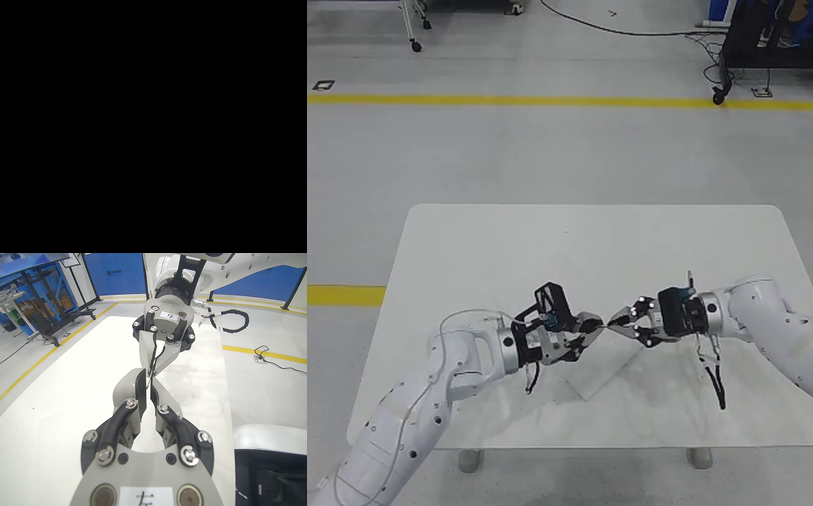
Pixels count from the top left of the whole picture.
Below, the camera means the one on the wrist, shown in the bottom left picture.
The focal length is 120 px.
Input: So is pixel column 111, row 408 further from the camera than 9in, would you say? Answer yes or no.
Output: Yes.
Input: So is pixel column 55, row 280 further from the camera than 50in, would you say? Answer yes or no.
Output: Yes.
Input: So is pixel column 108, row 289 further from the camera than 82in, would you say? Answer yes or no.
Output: Yes.
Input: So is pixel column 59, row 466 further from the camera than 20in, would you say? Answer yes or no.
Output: No.
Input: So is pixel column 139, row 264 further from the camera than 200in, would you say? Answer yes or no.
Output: No.
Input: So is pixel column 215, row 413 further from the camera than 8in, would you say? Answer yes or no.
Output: Yes.
